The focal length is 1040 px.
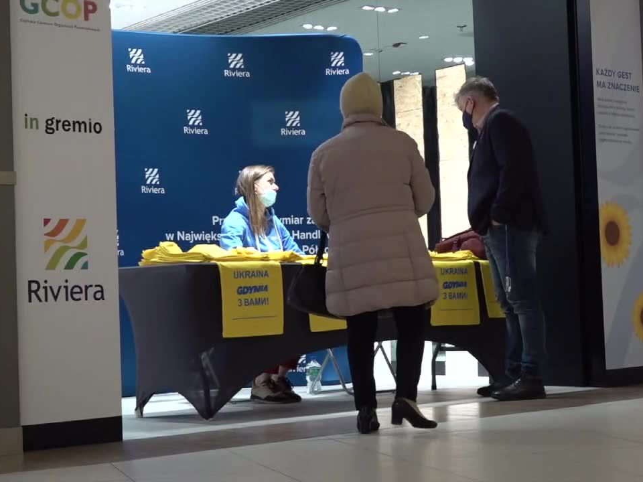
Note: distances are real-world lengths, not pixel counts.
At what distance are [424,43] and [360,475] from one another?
29.8ft

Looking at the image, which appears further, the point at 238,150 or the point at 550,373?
the point at 238,150

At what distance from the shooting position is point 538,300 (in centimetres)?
574

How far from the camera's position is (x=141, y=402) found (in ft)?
18.9

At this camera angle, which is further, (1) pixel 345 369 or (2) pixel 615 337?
(1) pixel 345 369

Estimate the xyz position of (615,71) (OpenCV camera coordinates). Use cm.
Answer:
(188, -109, 665)

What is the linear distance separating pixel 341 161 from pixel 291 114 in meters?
4.36

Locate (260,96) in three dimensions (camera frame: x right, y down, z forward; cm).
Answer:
(-50, -119, 862)

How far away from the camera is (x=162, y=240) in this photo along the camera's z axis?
320 inches

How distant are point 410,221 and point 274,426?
4.33 feet

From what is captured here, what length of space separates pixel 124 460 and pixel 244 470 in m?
0.65

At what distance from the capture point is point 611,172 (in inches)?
258

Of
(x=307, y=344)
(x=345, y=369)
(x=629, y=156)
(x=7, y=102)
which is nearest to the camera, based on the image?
(x=7, y=102)

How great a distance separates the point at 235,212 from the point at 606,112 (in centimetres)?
253

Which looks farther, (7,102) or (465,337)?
(465,337)

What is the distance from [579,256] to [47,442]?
359 cm

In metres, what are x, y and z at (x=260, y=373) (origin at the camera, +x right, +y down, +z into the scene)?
(-0.32, 0.69, 5.46)

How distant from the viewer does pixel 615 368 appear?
649 centimetres

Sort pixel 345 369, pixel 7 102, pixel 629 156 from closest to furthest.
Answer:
pixel 7 102, pixel 629 156, pixel 345 369

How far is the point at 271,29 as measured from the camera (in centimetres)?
1209

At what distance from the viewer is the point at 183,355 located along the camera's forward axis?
540 cm

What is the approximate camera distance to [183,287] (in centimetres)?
536

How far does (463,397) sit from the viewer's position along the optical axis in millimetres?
6116
